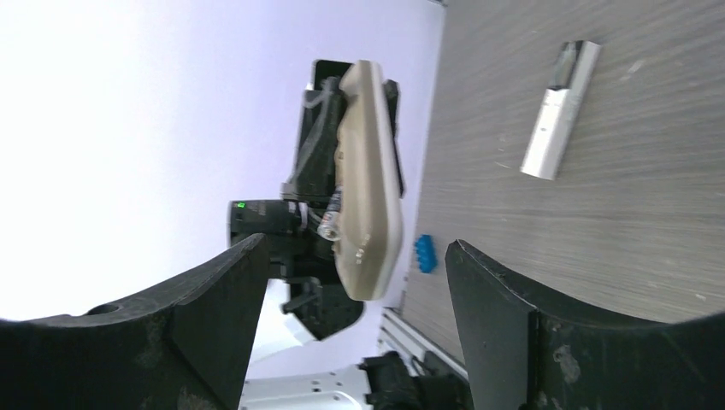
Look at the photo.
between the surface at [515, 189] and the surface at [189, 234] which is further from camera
The surface at [189, 234].

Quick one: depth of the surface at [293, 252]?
33.5 cm.

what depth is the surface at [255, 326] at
13.5 cm.

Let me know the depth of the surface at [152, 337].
6.8 cm.

